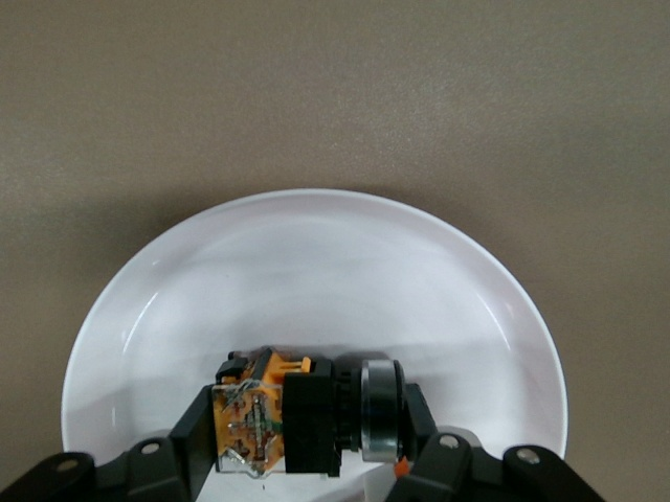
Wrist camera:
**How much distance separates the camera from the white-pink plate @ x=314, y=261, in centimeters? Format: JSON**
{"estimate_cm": 15}

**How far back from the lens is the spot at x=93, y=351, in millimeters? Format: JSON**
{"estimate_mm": 143}

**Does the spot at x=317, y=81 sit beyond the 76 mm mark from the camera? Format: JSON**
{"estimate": true}

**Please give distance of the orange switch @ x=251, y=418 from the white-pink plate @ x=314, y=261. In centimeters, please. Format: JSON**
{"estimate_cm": 6}

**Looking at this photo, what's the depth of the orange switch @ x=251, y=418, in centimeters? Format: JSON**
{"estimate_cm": 14}

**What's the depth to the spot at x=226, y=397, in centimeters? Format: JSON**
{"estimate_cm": 14}

